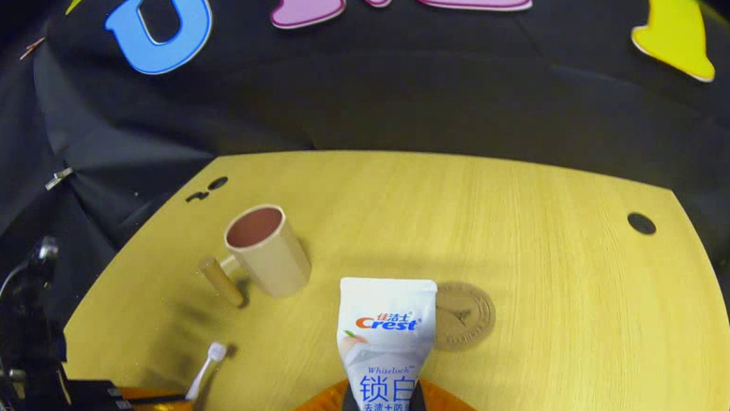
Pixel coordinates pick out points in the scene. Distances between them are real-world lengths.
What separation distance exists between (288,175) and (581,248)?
0.555m

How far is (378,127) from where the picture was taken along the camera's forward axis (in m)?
0.544

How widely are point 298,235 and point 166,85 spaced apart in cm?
51.5

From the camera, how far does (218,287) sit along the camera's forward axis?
0.325 meters

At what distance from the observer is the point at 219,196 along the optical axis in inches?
23.72

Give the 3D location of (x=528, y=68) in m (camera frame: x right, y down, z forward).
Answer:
(0.233, -0.241, 0.354)

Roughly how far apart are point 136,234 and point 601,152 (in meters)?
0.995

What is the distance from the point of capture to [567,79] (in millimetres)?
340

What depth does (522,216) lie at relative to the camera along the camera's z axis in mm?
414

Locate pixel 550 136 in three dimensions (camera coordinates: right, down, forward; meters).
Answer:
(0.310, -0.147, 0.433)

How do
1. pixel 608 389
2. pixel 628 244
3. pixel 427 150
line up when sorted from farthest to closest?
pixel 427 150, pixel 628 244, pixel 608 389

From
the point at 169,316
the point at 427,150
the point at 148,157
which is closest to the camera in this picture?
the point at 169,316

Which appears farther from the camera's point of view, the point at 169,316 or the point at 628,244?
the point at 169,316

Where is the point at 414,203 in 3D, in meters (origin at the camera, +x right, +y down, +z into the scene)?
(0.079, -0.005, 0.483)

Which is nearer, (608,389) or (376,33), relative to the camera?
(608,389)

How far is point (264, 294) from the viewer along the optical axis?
0.381m

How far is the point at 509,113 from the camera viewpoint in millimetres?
431

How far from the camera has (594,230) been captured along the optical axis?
1.178 ft

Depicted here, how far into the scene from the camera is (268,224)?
37.4 centimetres

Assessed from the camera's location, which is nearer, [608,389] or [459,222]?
[608,389]

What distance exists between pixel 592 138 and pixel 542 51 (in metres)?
0.194

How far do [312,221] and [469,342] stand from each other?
322 mm

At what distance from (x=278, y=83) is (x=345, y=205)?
286 mm
